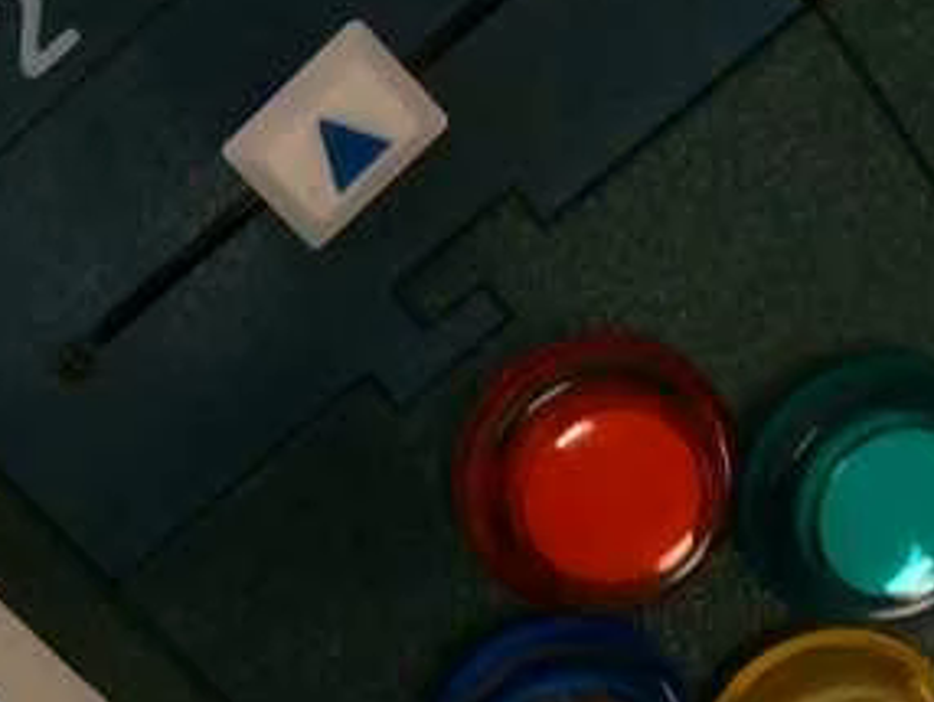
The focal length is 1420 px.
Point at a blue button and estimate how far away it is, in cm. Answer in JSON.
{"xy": [504, 670], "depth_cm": 16.3}
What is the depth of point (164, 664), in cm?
16.1
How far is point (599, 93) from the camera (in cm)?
14.8
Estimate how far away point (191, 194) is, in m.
0.145
